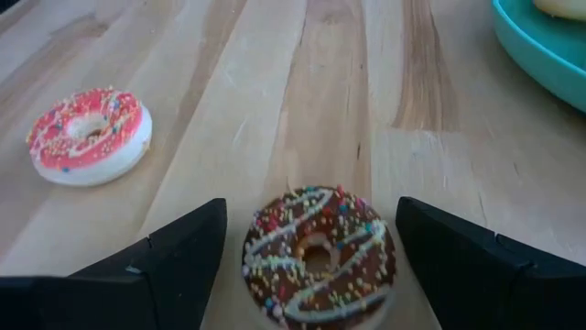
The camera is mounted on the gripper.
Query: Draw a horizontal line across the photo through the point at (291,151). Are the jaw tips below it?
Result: yes
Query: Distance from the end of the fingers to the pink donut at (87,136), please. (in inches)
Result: roughly 4.2 in
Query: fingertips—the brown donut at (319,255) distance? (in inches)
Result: roughly 0.7 in
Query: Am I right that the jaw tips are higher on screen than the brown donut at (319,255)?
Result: yes
